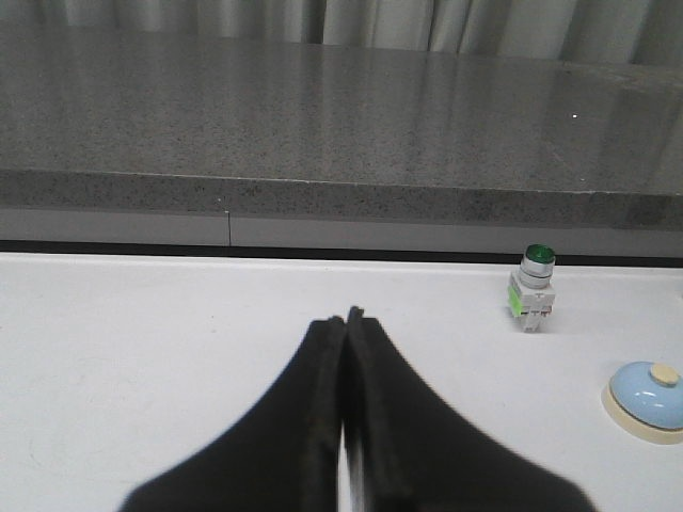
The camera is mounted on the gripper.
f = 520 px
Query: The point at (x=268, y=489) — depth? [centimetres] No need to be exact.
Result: About 6 centimetres.
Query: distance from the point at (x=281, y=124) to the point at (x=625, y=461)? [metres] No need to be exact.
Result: About 0.49 metres.
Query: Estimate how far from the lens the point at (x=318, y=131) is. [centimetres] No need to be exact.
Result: About 64 centimetres.
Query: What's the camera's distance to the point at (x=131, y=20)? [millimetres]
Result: About 1041 millimetres.
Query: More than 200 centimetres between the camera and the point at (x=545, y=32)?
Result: No.
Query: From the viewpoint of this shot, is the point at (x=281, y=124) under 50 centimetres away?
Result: No.
